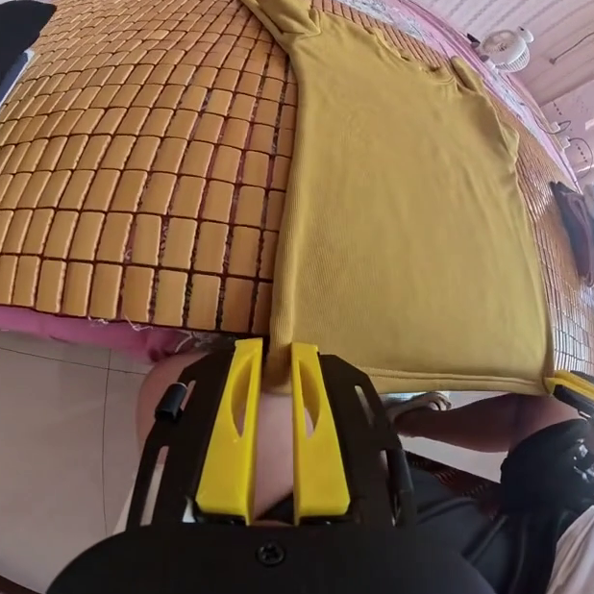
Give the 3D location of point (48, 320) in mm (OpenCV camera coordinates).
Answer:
(-194, 10, 156)

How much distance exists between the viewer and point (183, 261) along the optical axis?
0.607ft

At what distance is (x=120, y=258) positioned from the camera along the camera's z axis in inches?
6.78

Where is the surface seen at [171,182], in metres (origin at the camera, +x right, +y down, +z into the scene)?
(-0.098, -0.095, 0.196)

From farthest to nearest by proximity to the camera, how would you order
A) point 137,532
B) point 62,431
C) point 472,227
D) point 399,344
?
point 62,431 > point 472,227 > point 399,344 > point 137,532

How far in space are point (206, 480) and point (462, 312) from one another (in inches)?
11.35

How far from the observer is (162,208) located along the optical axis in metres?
0.189

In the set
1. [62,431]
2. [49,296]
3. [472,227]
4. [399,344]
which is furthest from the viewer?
[62,431]

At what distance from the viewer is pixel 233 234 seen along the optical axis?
0.202 meters

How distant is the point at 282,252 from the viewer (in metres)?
0.195

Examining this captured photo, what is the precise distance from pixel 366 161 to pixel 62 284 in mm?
296

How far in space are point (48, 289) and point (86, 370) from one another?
58.2 cm

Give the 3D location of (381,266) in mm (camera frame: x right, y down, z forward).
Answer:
(74, -28, 234)

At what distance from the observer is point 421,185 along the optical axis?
0.926 feet

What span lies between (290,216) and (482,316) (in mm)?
241

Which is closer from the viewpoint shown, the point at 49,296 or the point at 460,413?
the point at 49,296

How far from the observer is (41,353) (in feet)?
1.714

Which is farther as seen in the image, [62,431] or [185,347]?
[62,431]

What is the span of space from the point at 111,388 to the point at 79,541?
50.8 cm

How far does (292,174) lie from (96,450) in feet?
2.549

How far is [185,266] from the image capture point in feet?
0.607

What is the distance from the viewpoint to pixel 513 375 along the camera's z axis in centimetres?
28.2
